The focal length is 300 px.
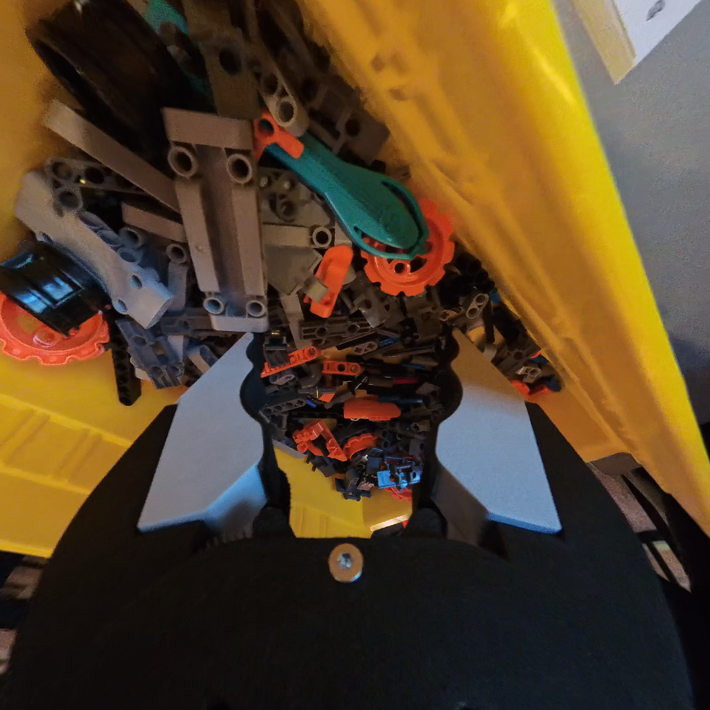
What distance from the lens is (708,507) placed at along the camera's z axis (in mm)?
98

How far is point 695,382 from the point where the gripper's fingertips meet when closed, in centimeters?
24.8

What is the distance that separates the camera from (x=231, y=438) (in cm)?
7.8

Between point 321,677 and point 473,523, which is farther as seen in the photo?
point 473,523

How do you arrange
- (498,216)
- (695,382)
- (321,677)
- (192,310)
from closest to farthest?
(321,677), (498,216), (192,310), (695,382)

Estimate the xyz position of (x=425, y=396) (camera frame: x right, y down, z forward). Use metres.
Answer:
(0.046, 0.027, 0.197)

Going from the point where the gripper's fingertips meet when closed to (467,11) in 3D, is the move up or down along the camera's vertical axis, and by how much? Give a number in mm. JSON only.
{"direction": "up", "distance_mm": 19}

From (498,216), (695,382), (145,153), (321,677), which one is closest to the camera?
(321,677)

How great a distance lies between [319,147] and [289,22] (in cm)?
2.8

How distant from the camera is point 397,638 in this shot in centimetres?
4.2

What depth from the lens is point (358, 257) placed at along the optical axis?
0.438ft

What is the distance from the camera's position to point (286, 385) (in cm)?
18.9

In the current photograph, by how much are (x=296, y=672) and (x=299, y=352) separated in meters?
0.131

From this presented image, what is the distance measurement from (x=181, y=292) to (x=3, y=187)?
0.187 ft

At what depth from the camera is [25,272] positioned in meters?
0.101

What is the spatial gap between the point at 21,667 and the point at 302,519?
0.188 meters

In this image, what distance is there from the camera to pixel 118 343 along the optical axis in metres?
0.144

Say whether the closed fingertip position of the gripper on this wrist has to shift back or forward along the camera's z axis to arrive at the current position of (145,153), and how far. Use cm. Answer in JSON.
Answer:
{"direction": "back", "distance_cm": 6.2}

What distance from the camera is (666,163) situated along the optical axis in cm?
12.1

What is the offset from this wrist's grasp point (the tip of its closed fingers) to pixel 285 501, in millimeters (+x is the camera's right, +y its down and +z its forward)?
(-47, 114, 49)

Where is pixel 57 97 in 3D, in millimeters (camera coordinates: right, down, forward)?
(-89, -77, 89)

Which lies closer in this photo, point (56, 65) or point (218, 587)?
point (218, 587)

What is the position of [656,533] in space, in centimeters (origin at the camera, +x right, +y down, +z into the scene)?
(217.0, 128.2, 214.1)

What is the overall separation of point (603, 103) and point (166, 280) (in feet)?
0.586

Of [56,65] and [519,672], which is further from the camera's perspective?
[56,65]

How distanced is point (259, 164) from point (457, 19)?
0.090 metres

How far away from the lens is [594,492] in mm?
64
